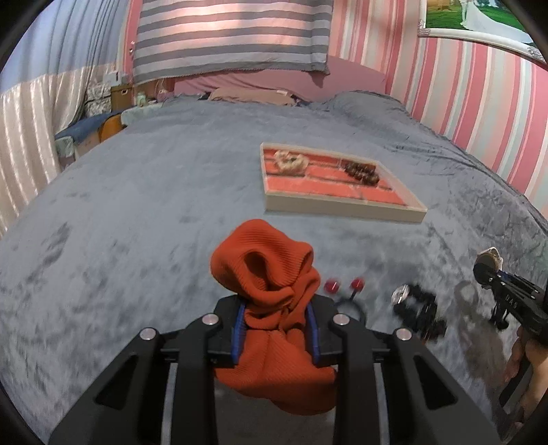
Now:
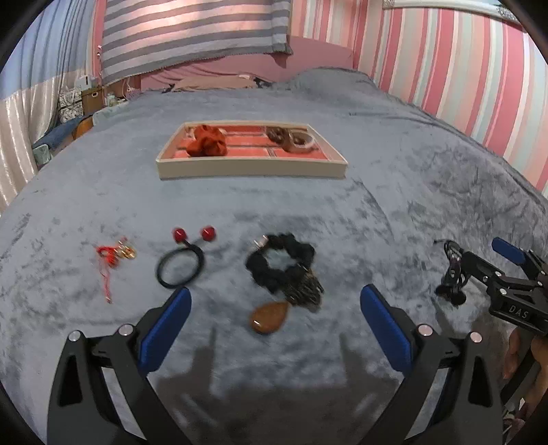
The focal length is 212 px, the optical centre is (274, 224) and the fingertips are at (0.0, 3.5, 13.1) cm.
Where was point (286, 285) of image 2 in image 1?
[422, 325]
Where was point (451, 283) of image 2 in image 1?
[498, 314]
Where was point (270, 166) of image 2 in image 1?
[367, 210]
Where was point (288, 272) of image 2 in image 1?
[422, 316]
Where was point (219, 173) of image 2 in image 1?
[321, 211]
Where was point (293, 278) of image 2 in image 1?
[425, 320]
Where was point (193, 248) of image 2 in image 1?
[352, 299]
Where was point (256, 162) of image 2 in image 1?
[358, 206]
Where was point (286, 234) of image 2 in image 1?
[415, 284]
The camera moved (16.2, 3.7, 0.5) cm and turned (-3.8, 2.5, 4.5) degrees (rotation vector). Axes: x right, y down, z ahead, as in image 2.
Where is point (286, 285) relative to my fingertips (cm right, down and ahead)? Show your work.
Same point in image 1: (422, 325)
Lens distortion: too large to triangulate
Depth ≈ 18.3 cm
Right of the camera = (x - centre x) · depth / focal length = (286 - 274) · 18.3 / 212 = 1.0 cm
Down from the camera = (y - centre y) · depth / focal length = (285 - 224) · 18.3 / 212 = 5.3 cm
From the fingertips = (right, down, depth) - fingertips = (1.0, 5.3, 18.3) - (0.0, 3.5, 13.1) = (1.0, 1.8, 5.2) cm
Is that point where the fingertips would close? no
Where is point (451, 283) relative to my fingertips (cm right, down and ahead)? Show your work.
Same point in image 1: (498, 314)
Lens distortion: too large to triangulate
Depth ≈ 18.5 cm
Right of the camera ≈ 21.8 cm
Down from the camera ≈ 7.3 cm
From the fingertips = (right, down, depth) - fingertips = (21.8, 7.3, 18.5) - (0.0, 3.5, 13.1) = (21.8, 3.8, 5.4) cm
Is that point where the fingertips would close? no
